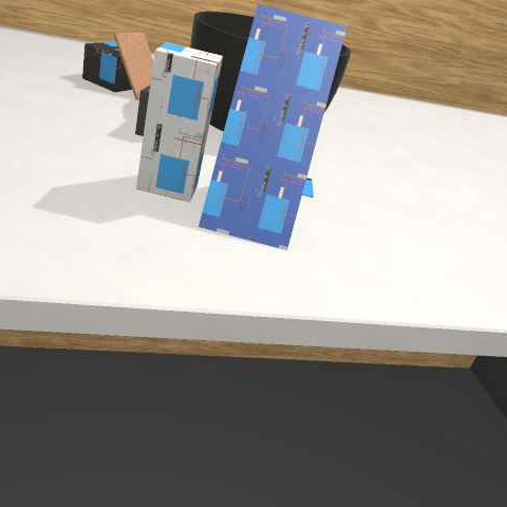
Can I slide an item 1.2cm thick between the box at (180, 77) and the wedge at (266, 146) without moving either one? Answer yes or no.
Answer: yes
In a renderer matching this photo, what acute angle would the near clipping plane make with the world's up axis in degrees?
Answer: 29 deg
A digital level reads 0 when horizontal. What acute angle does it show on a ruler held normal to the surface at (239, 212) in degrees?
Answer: 30 deg
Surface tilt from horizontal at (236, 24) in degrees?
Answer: 89 deg
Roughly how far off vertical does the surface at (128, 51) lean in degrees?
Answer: 35 deg
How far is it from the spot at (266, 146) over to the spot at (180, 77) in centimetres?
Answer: 9.8cm
